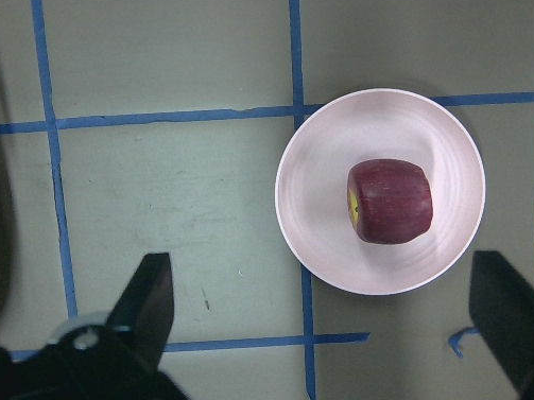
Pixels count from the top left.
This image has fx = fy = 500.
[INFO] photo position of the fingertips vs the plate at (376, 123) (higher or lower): Lower.
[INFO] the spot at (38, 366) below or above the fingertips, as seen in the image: Below.
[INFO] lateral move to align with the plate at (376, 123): 69 millimeters to the right.
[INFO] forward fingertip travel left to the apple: 248 millimeters.
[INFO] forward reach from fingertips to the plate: 323 millimeters.
